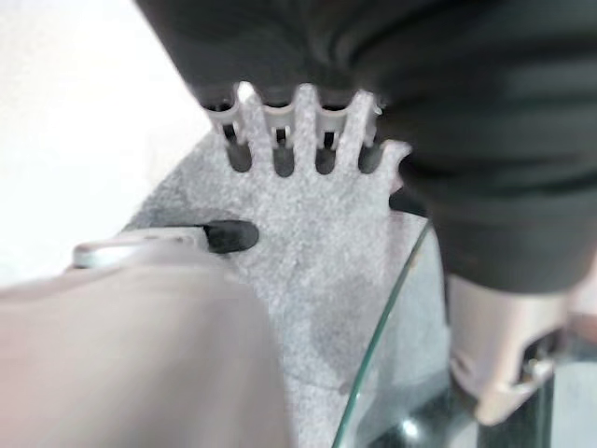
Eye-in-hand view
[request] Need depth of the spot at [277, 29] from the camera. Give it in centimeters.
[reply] About 5.4 centimeters
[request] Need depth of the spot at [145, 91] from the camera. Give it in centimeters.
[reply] About 62.2 centimeters
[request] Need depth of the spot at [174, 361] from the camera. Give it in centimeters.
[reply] About 12.8 centimeters
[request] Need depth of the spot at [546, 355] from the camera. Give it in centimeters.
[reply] About 8.5 centimeters
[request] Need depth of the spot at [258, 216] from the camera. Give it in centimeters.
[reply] About 65.6 centimeters
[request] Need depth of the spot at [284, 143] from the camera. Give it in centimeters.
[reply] About 14.1 centimeters
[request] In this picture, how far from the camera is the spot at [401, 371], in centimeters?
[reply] About 31.1 centimeters
